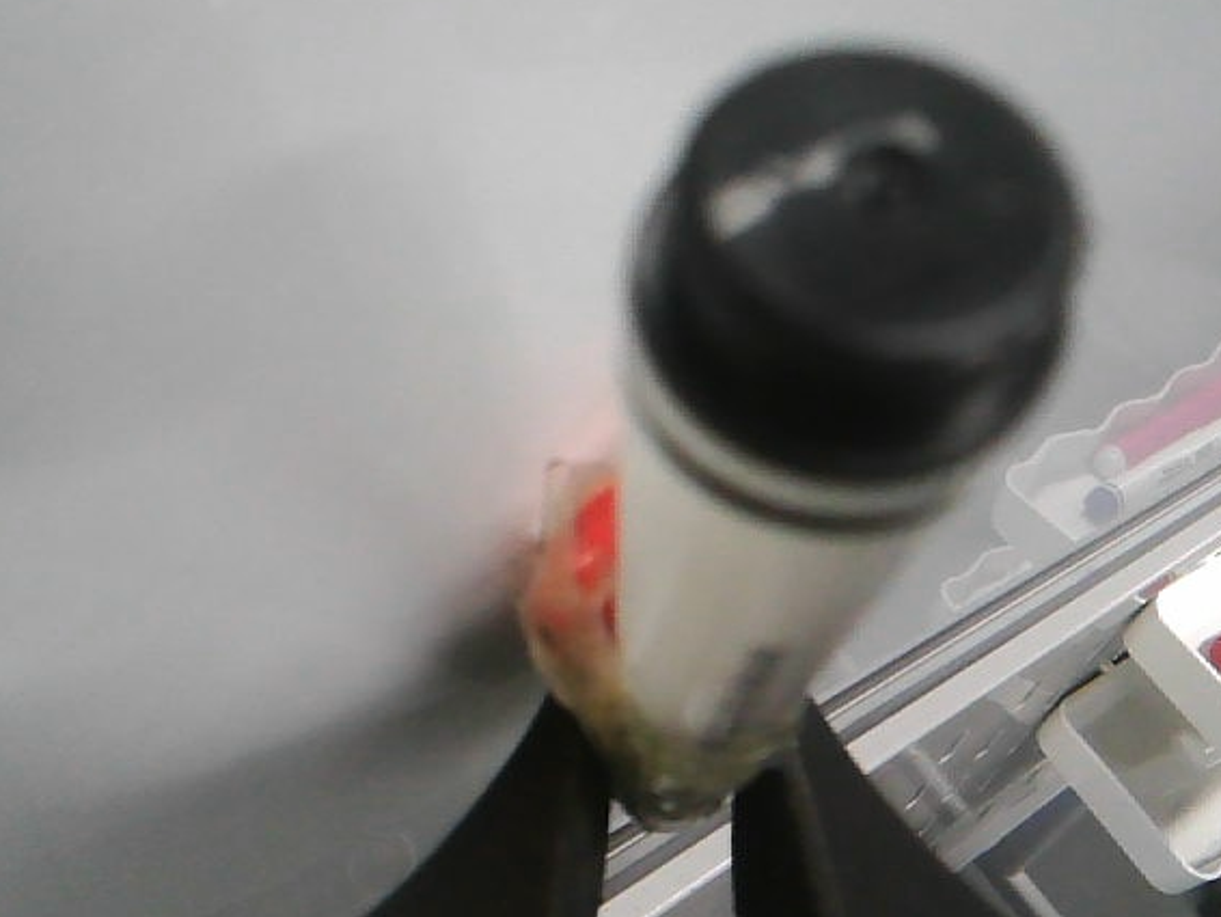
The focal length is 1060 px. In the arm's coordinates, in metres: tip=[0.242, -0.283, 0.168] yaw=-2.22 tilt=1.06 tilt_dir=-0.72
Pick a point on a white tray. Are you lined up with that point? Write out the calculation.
White tray: pixel (1176, 808)
Going straight down, the gripper lands at: (677, 745)
Offset right in the picture ≈ 0.264 m
Offset up in the picture ≈ 0.129 m, ignoring height (the point only appears below the landing spot because of the viewpoint)
Picture right, in the arm's axes = (cos(yaw), sin(yaw)) = (cos(-2.22), sin(-2.22)) = (-0.605, -0.797)
Picture up, in the arm's axes = (-sin(yaw), cos(yaw)) = (0.797, -0.605)
Move = offset right * picture right + offset up * picture up = 0.264 * (-0.605, -0.797) + 0.129 * (0.797, -0.605) = (-0.057, -0.288) m
New position = tip + move = (0.242, -0.283) + (-0.057, -0.288) = (0.185, -0.571) m
Distance to move = sqrt((-0.057)^2 + (-0.288)^2) = 0.294 m
Lined up (within 0.02 m)? 0.294 >= 0.02, so no
